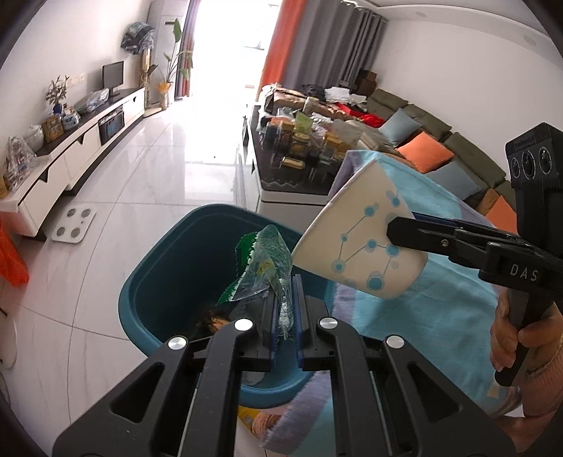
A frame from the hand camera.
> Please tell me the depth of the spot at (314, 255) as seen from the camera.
The spot at (314, 255) appears at a camera distance of 145 mm.
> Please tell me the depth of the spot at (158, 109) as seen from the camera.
The spot at (158, 109) appears at a camera distance of 2127 mm.
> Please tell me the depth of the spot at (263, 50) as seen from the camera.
The spot at (263, 50) appears at a camera distance of 2519 mm.
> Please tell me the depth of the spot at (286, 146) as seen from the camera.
The spot at (286, 146) appears at a camera distance of 996 mm.
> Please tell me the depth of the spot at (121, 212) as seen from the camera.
The spot at (121, 212) appears at a camera distance of 972 mm.
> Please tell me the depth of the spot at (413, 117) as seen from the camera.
The spot at (413, 117) appears at a camera distance of 1800 mm.
